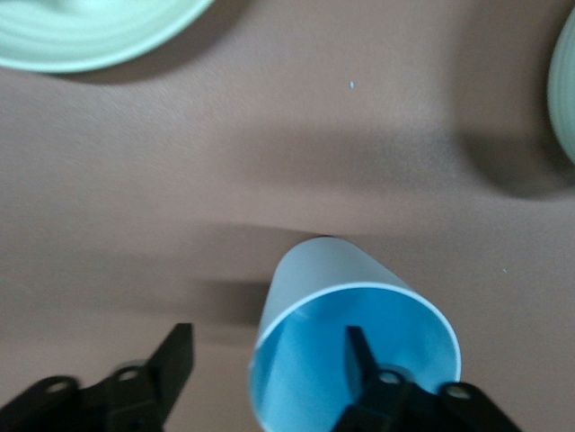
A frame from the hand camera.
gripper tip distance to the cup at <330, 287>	6.9 cm
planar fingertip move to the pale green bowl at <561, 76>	right by 12.7 cm, then up by 12.5 cm
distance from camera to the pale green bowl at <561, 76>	14.9 cm
